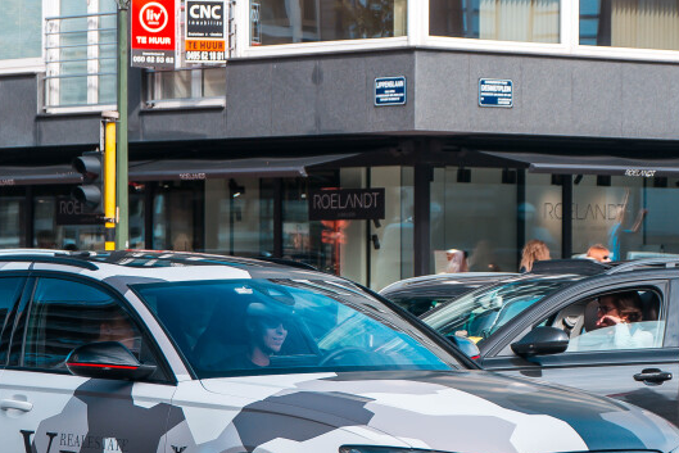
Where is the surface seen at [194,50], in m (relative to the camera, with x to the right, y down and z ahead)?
(-1.73, -2.10, 23.75)

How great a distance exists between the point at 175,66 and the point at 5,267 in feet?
43.9

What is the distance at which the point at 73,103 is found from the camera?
94.0ft

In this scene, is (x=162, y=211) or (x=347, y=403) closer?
(x=347, y=403)

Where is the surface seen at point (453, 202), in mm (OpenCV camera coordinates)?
(1511, -322, 26176)

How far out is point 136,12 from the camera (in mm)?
20905

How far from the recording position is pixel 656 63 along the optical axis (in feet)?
86.7

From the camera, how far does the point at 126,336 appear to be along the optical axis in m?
8.47

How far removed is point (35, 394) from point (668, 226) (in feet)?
65.3

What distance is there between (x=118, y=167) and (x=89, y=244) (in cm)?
996

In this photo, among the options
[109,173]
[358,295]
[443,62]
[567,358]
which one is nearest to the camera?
[358,295]

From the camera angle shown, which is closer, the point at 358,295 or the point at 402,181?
the point at 358,295

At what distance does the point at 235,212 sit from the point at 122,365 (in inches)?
771

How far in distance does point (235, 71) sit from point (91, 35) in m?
2.86

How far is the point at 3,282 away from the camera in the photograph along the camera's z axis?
9.11 metres

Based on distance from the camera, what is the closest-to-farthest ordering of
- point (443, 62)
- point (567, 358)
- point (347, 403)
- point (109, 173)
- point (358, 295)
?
point (347, 403), point (358, 295), point (567, 358), point (109, 173), point (443, 62)

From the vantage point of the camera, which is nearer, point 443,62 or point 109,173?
point 109,173

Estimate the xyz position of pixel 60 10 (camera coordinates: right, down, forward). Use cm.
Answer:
(-401, -310, 2867)

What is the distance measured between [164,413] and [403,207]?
18187 millimetres

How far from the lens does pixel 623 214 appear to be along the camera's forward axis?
27185 millimetres

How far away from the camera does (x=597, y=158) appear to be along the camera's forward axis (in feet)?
86.0

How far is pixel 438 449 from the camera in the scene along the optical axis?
24.5 feet

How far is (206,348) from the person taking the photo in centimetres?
829
